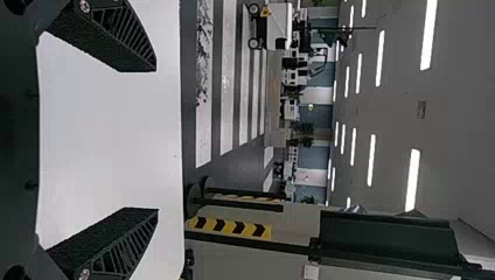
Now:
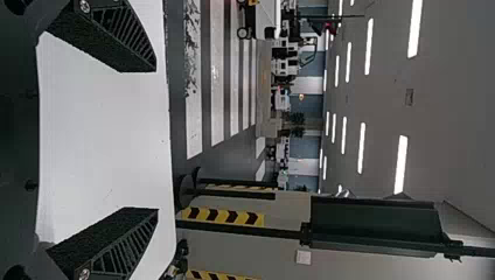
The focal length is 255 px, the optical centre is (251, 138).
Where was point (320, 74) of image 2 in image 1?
[330, 84]
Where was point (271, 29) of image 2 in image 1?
[282, 40]
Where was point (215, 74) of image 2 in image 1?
[225, 83]
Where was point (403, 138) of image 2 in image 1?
[415, 151]
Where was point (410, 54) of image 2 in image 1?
[423, 67]
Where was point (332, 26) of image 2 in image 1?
[342, 37]
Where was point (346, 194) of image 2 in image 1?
[355, 208]
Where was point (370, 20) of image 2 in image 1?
[382, 32]
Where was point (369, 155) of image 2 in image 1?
[379, 168]
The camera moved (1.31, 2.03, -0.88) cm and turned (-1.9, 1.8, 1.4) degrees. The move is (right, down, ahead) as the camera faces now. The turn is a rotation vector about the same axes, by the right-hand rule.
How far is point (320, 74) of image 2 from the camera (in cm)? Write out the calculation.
Same point in image 1: (330, 84)
Lens distortion: small
With the camera's turn undone = (330, 84) rotated by (1.9, -1.8, -1.4) degrees = (320, 74)
Shift in x = 320 - 320 = 0 px, too small to triangulate
Estimated depth ≈ 1281.3 cm
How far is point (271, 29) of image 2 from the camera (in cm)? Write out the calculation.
Same point in image 1: (282, 40)
Lens distortion: small
With the camera's turn undone = (282, 40) rotated by (1.9, -1.8, -1.4) degrees = (272, 30)
Shift in x = 272 - 271 = 1 px, too small to triangulate
Estimated depth ≈ 419.4 cm
